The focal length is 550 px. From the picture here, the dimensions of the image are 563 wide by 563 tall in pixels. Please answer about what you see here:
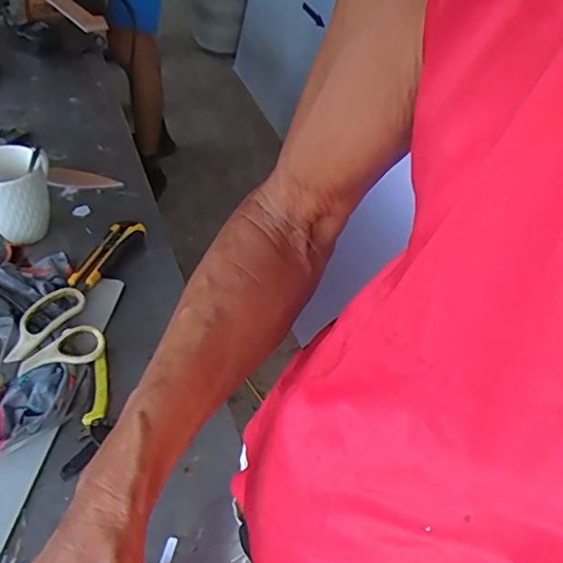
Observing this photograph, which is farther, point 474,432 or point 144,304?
point 144,304

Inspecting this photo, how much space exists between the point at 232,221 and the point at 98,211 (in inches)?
18.34

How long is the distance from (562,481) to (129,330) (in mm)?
517

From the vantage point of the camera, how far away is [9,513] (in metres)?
0.463

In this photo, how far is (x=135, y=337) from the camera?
623 millimetres

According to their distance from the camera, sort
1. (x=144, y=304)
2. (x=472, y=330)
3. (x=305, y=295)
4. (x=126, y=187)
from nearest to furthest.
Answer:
(x=472, y=330) → (x=305, y=295) → (x=144, y=304) → (x=126, y=187)

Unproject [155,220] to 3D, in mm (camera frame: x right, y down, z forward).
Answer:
(-172, -81, 758)

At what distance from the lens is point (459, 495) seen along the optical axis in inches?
8.77

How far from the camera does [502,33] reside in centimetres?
20.9

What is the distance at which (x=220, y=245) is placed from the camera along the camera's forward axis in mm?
383

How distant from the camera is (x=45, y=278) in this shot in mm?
641

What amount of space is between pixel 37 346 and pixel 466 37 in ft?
1.635

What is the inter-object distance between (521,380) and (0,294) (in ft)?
1.829

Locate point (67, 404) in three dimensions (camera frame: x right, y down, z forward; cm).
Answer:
(-21.6, 12.4, 54.5)

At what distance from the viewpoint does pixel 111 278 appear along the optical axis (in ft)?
2.197

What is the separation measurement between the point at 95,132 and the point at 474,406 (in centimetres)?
88.4

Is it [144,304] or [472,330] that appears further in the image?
[144,304]

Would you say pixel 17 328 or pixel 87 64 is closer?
pixel 17 328

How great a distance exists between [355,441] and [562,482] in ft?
0.328

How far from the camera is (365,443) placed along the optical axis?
0.868 feet

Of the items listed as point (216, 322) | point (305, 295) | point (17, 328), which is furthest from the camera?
point (17, 328)

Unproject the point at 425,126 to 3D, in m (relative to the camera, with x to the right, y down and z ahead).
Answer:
(0.066, -0.070, 0.262)

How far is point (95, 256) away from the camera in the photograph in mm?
682
